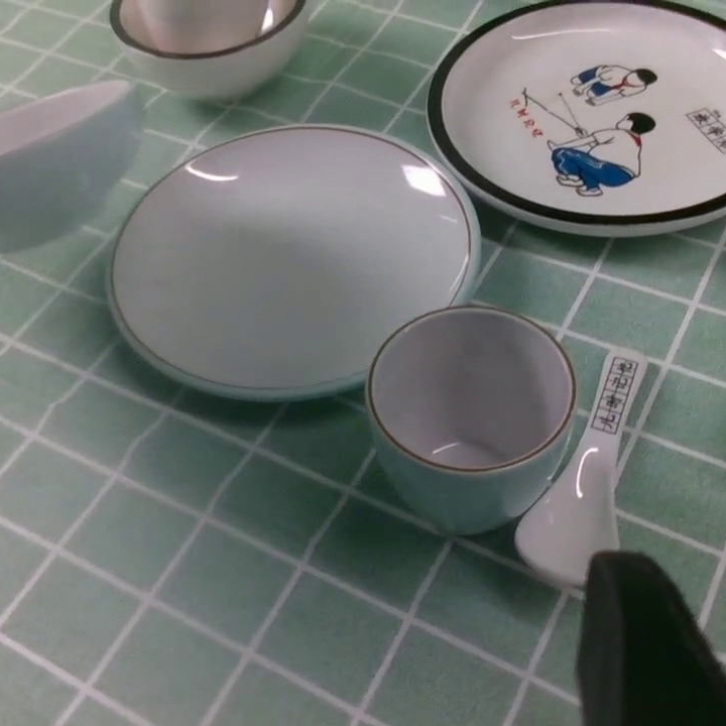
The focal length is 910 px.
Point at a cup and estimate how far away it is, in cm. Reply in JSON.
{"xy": [470, 384], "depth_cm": 37.2}
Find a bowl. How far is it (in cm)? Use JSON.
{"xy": [49, 152], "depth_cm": 37.2}
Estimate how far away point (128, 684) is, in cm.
34.3
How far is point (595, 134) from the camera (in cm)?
49.5
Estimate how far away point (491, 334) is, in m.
0.344
